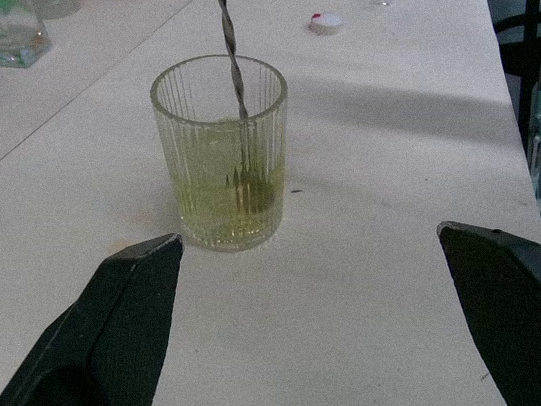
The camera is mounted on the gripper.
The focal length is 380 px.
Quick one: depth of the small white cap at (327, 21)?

Close to 44.8cm.

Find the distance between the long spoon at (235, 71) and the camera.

I'd estimate 21.3cm.

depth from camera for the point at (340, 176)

It's 28.5cm away.

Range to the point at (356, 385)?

Close to 18.5cm.

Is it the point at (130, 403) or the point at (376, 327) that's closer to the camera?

The closer one is the point at (130, 403).

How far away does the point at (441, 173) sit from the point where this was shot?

Its depth is about 28.5cm.

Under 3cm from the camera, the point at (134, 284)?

No

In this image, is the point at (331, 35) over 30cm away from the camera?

Yes

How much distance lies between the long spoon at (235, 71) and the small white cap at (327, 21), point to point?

Best guess: 28.7cm.

